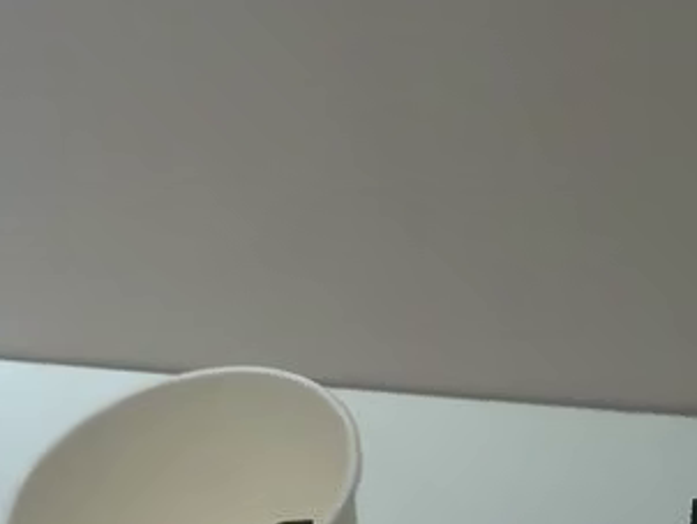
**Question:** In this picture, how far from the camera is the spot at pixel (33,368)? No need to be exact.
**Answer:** 499 mm

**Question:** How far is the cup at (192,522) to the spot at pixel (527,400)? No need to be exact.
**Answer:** 195 mm

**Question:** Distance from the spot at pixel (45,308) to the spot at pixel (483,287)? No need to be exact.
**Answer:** 240 mm

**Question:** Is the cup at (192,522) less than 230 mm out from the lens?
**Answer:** nope

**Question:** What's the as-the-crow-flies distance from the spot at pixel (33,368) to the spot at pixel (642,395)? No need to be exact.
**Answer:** 311 mm

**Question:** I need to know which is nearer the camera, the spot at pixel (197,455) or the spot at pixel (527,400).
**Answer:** the spot at pixel (197,455)

